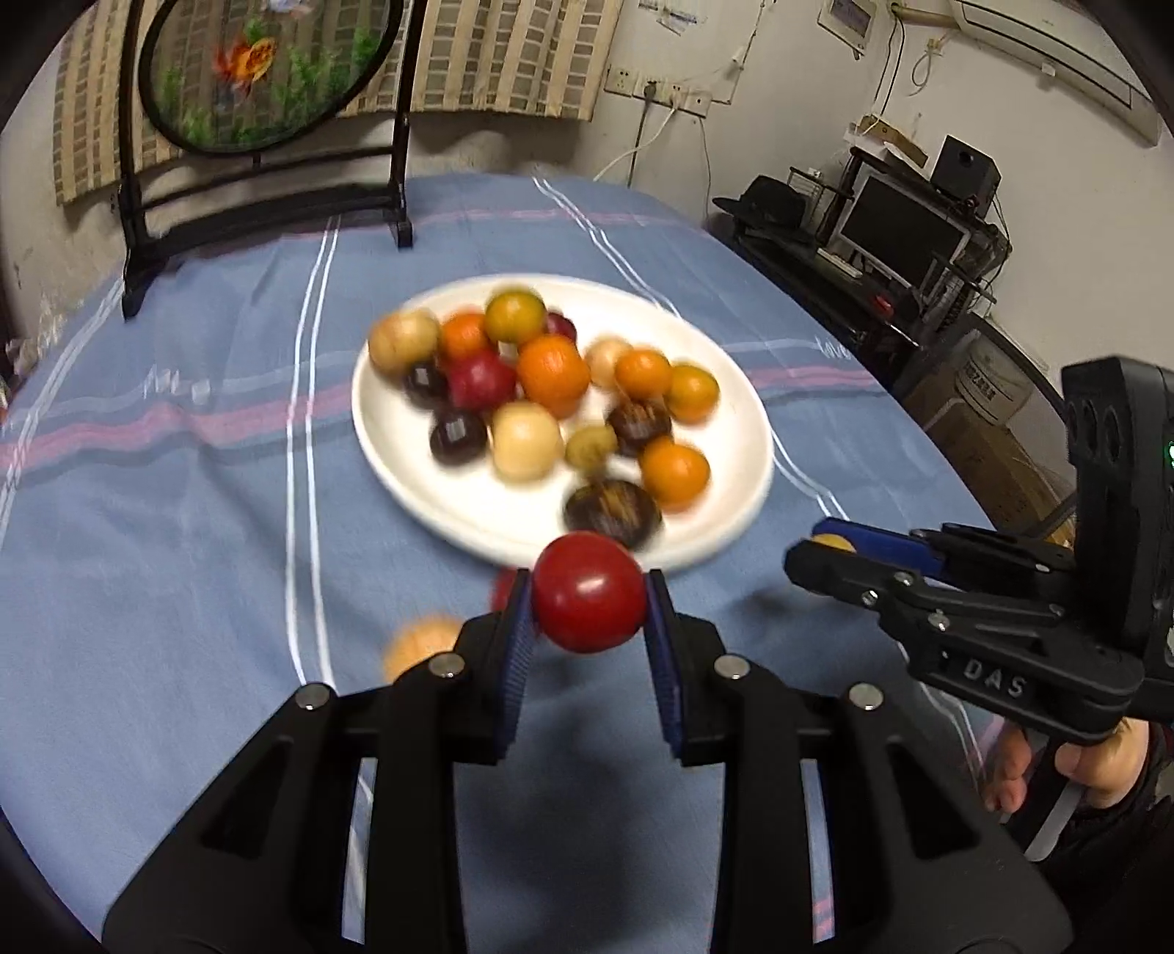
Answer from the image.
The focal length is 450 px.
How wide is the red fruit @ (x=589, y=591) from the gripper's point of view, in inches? 1.1
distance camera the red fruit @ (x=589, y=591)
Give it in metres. 0.104
